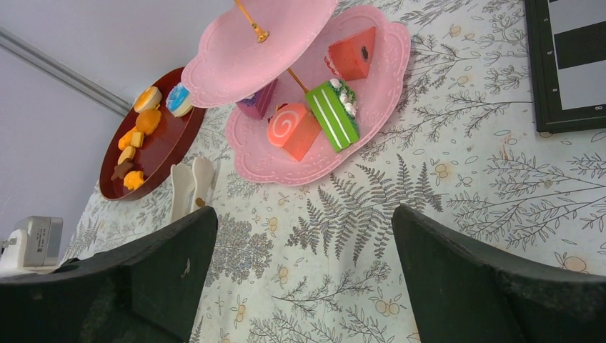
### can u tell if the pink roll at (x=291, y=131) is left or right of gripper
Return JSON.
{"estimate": "left"}

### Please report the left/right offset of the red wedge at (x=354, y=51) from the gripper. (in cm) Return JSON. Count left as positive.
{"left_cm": -5.3}

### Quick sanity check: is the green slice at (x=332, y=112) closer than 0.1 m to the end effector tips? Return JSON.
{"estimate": false}

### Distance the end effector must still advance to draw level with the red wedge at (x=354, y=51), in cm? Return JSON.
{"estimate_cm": 23.6}

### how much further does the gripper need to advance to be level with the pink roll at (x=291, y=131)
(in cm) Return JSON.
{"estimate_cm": 17.0}

